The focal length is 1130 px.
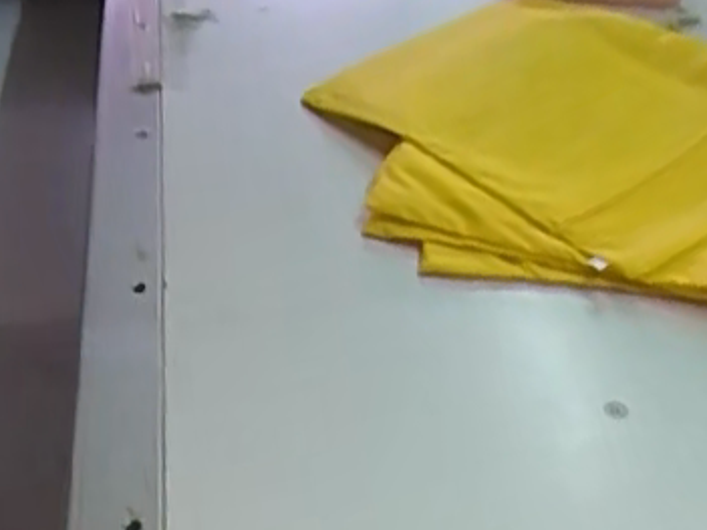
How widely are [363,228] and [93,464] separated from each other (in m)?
0.249

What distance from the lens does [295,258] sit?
0.736m

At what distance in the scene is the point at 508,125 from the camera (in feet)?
2.683

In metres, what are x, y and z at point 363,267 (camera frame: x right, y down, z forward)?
(0.007, 0.001, 0.740)

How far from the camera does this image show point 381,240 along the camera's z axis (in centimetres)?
76.0

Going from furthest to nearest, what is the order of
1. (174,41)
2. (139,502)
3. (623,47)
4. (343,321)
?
(174,41) > (623,47) > (343,321) > (139,502)

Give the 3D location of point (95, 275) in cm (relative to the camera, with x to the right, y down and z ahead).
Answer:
(-16.7, 0.6, 73.8)

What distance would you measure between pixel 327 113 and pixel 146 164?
14.7 cm

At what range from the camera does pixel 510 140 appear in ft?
2.649

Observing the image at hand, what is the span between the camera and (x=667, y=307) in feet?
2.260

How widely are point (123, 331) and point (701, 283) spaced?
0.355 meters

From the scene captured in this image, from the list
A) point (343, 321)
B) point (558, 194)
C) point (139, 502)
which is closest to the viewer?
point (139, 502)

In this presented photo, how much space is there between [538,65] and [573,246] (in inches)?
8.60

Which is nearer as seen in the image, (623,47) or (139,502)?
(139,502)

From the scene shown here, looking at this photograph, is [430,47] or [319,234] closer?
[319,234]

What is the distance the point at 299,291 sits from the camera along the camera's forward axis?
28.12 inches

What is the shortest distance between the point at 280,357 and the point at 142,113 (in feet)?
1.000

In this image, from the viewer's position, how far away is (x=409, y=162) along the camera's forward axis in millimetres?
794

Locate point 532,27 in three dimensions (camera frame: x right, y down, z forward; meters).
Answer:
(0.155, -0.205, 0.964)

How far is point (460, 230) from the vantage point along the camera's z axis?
2.461 feet

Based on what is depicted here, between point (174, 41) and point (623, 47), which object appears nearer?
point (623, 47)

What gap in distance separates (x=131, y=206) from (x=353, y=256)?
172 millimetres

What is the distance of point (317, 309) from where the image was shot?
2.319 ft
